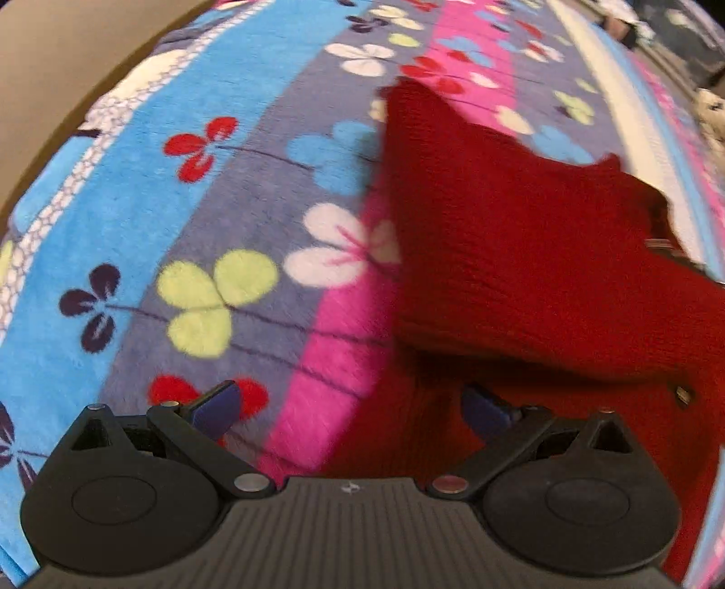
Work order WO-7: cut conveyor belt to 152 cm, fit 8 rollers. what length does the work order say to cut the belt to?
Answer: The work order says to cut the belt to 152 cm.
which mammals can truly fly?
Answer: Bats
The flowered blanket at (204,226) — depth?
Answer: roughly 0.19 metres
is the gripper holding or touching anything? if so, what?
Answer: It doesn't appear to be holding anything; the jaws are apart with nothing gripped between them.
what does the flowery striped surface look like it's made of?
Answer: Fabric
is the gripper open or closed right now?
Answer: Open
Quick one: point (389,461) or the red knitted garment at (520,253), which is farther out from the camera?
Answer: the red knitted garment at (520,253)
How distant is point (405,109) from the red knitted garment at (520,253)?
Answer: roughly 0.12 metres
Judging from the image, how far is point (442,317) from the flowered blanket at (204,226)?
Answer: roughly 0.15 metres
